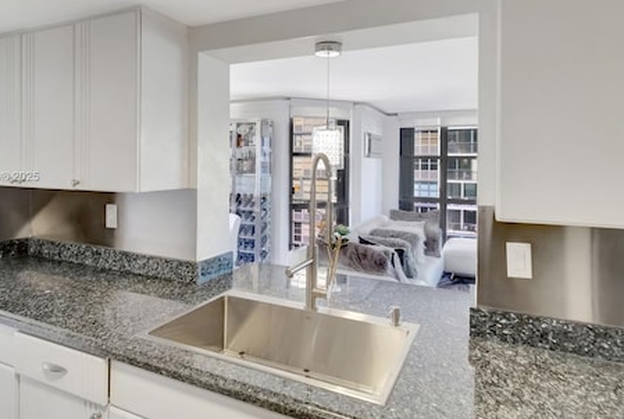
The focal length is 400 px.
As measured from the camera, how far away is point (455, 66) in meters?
3.35

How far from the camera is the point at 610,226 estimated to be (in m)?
1.06

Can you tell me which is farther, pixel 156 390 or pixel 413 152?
pixel 413 152

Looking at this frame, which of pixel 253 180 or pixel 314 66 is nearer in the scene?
pixel 314 66

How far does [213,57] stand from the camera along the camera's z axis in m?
2.00

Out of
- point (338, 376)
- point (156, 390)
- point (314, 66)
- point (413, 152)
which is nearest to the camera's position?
point (156, 390)

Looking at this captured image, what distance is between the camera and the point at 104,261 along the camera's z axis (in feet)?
7.33

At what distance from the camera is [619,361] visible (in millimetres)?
1257

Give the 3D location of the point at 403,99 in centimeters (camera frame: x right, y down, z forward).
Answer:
(120, -146, 518)

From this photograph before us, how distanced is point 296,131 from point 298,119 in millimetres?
157

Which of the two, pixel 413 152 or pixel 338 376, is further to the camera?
pixel 413 152

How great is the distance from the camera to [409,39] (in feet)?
5.53

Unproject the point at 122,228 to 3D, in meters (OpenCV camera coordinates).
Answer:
(-1.04, 0.10, 2.20)

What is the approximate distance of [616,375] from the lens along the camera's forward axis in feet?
3.91

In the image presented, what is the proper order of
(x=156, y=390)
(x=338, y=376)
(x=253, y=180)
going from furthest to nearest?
1. (x=253, y=180)
2. (x=338, y=376)
3. (x=156, y=390)

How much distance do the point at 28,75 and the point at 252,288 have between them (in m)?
1.54

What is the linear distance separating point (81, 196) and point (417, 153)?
537 centimetres

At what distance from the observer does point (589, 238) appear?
1.30 m

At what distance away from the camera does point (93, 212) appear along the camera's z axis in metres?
2.28

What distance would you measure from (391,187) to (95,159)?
5505 mm

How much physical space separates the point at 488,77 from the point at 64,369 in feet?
5.79

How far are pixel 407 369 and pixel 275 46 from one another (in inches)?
56.4

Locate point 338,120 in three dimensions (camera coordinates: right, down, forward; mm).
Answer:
(346, -1193, 5230)
